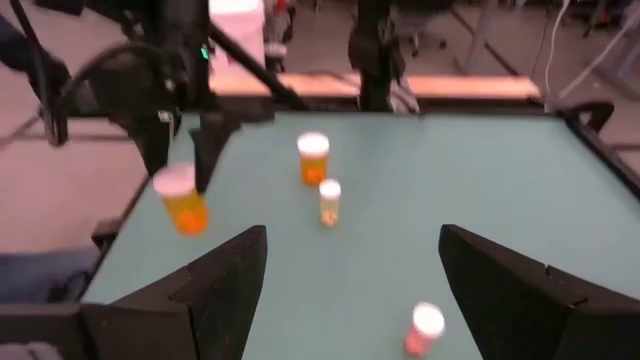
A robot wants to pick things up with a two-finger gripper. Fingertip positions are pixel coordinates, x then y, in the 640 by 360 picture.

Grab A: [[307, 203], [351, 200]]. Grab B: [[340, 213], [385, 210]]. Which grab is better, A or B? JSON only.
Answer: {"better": "A", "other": "finger_hits_object"}

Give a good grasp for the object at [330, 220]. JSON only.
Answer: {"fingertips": [[312, 204], [346, 205]]}

